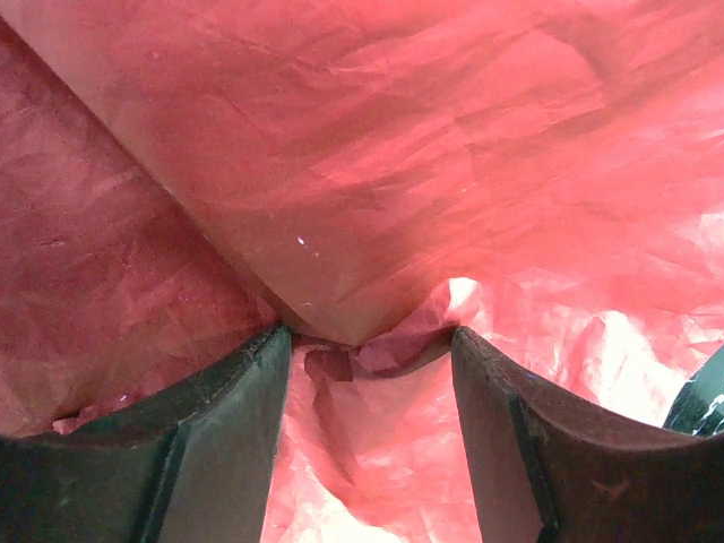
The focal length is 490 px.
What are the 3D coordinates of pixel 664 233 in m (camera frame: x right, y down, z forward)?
(0.089, -0.011, 0.139)

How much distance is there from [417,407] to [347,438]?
23 mm

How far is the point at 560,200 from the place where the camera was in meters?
0.129

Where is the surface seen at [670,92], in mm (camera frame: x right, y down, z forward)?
(78, -45, 121)

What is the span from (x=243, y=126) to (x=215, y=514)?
7.3 cm

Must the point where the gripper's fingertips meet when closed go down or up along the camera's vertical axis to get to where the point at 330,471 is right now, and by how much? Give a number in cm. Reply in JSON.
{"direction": "down", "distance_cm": 4.2}

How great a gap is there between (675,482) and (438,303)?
0.303 feet

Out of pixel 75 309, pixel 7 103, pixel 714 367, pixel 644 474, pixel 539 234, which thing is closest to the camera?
pixel 644 474

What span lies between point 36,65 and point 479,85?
0.087 meters

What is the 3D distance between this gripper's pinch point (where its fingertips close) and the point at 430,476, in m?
0.053

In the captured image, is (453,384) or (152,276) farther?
(453,384)

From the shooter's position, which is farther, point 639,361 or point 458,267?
point 639,361

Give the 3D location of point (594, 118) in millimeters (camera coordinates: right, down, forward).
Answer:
(57, -38, 118)

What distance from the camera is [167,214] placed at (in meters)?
0.113

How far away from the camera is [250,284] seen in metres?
0.125

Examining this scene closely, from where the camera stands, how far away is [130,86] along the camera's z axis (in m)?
0.092

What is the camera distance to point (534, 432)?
0.072 meters

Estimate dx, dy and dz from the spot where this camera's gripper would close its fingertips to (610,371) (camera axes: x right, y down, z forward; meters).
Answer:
(0.078, 0.013, 0.005)

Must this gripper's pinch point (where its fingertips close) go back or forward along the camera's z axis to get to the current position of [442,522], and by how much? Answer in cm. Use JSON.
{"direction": "forward", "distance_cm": 2.4}

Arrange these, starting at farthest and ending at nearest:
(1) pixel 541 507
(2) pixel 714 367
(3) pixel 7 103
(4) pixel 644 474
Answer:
1. (2) pixel 714 367
2. (3) pixel 7 103
3. (1) pixel 541 507
4. (4) pixel 644 474

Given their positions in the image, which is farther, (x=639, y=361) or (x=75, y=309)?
(x=639, y=361)

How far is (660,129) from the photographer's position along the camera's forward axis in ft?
0.413

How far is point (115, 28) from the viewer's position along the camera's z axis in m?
0.086

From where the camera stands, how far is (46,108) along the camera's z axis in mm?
93

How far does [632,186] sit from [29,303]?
15.2 cm

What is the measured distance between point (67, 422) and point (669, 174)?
17.2 centimetres

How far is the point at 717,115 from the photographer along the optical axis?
128 millimetres
